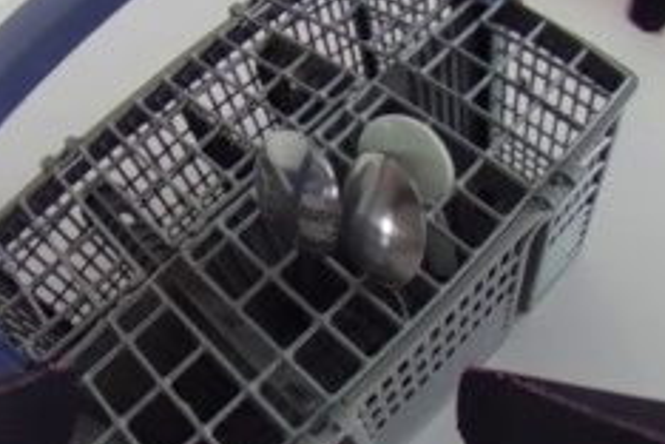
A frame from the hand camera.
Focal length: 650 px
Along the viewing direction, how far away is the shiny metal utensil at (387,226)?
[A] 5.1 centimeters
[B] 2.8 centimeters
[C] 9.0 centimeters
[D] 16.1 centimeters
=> D
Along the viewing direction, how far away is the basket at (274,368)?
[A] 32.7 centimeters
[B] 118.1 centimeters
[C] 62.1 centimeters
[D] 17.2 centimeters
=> D
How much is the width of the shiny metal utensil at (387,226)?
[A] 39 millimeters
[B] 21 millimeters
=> B
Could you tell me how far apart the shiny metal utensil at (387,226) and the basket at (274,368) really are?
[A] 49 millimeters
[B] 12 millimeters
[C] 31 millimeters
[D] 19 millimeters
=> A
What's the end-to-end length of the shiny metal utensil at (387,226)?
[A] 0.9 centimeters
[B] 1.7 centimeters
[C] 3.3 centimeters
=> C
